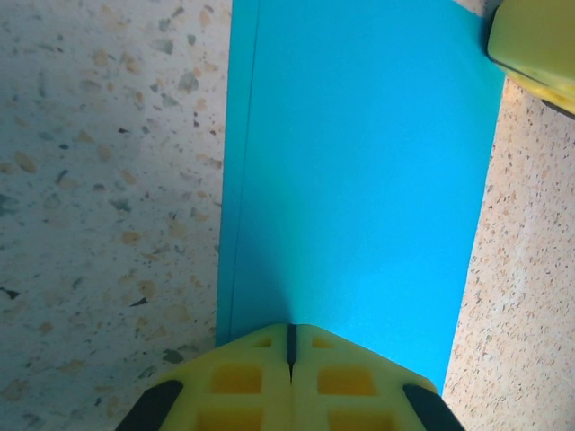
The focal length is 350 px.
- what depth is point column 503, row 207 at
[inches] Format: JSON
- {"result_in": 5.5}
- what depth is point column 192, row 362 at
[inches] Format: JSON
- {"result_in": 2.7}
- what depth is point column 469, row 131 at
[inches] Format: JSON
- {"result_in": 4.5}
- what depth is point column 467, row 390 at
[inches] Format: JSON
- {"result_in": 6.5}
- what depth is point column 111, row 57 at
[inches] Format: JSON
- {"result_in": 2.3}
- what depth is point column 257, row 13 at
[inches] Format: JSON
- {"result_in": 2.7}
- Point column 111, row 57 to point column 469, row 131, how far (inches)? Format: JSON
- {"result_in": 4.2}
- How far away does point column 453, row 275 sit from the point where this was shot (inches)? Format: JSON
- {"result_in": 5.2}
